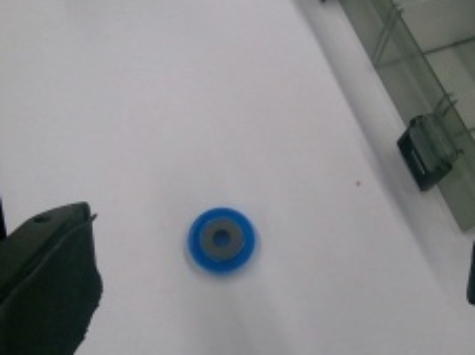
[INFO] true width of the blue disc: 2.8cm
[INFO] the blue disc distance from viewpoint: 20.0cm
